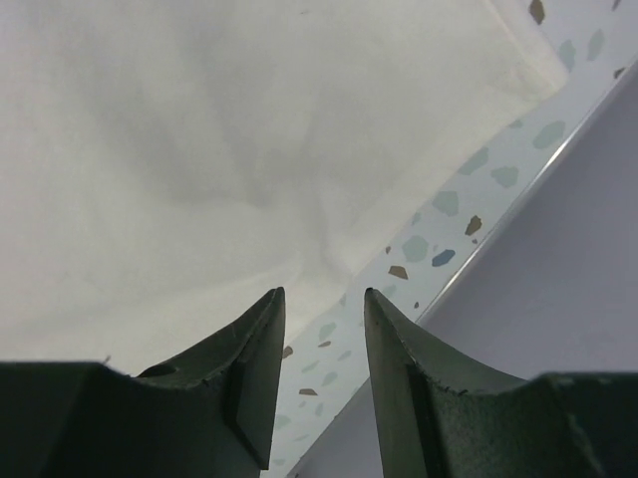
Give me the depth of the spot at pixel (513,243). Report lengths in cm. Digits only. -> 25.5
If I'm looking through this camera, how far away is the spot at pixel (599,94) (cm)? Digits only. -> 20.0
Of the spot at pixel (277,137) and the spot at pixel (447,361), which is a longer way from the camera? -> spot at pixel (277,137)
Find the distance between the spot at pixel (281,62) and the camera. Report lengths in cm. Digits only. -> 14.5
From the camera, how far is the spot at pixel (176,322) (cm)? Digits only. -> 20.7
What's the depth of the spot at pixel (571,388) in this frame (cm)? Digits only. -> 3.2
